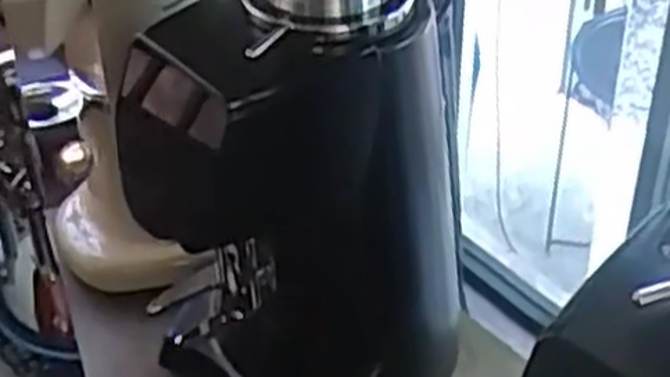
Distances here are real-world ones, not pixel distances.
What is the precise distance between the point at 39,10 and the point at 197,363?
1.090 feet

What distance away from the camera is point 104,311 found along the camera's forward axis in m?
0.97

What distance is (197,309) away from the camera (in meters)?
0.82

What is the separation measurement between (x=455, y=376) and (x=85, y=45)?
1.349ft

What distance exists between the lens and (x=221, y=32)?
0.66 m

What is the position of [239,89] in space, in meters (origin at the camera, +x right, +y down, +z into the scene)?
(-0.060, -0.062, 0.628)

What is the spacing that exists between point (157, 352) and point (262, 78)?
1.246 ft

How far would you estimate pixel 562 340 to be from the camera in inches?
17.82

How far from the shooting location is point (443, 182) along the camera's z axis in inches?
29.19

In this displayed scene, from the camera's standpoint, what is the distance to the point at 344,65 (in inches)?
25.11

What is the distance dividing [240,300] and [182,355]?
129 millimetres

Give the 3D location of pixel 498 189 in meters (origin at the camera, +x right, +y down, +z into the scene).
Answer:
(0.343, 0.000, 2.152)

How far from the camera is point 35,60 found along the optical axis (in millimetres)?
752

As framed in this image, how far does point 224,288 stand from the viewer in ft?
2.58

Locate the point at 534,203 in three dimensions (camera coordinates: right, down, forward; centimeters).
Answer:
(42.3, 3.0, 218.0)

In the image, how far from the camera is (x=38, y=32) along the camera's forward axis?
0.76m

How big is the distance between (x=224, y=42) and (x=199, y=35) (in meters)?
0.02
